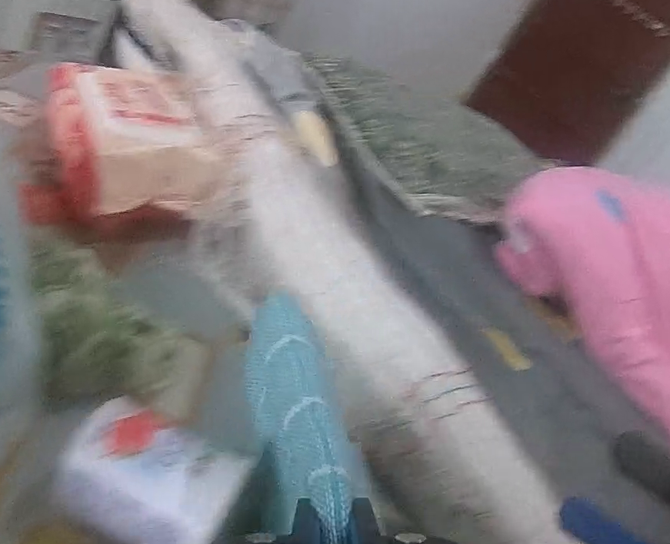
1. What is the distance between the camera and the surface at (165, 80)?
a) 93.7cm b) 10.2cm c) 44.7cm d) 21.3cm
c
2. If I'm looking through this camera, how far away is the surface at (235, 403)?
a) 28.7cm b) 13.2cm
a
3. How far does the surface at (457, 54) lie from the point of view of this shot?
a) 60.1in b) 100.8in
b
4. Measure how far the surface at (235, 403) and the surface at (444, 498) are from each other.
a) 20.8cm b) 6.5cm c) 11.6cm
c
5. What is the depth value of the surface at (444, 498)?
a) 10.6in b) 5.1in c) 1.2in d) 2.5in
a
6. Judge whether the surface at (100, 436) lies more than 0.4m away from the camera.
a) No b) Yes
a
